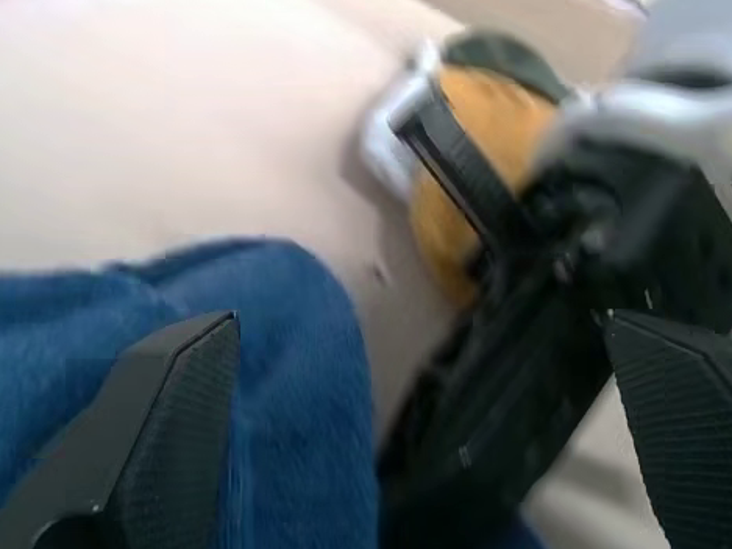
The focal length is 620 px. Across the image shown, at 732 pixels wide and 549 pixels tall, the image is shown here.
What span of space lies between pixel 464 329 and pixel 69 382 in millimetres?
81

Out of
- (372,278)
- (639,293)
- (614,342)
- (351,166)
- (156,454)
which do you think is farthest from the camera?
(351,166)

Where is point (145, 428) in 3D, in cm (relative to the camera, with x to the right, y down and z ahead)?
(-2.4, 1.7, 6.6)

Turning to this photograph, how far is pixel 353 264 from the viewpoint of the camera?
0.203 m

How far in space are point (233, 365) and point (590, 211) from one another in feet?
0.279

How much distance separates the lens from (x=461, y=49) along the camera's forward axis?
1.061ft

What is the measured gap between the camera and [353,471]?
0.341 feet

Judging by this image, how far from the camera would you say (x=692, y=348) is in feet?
0.261

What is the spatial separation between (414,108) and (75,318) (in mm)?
90

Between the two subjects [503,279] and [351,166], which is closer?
[503,279]

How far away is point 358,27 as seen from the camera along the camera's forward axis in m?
0.352

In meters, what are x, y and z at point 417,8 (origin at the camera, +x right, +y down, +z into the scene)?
(0.034, -0.175, 0.405)

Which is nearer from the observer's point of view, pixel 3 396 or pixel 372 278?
pixel 3 396

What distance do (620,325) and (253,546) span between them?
67mm

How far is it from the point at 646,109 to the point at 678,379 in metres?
0.066

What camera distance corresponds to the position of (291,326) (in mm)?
127

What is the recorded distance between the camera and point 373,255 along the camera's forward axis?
211 mm

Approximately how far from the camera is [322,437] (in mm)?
106

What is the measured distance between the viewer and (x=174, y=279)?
0.131 m

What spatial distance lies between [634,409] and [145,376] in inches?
2.81

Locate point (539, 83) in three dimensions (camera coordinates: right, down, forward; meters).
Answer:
(0.090, -0.099, 0.321)

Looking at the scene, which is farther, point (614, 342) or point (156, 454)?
point (614, 342)

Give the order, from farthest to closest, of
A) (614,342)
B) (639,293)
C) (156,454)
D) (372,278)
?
(372,278) → (639,293) → (614,342) → (156,454)
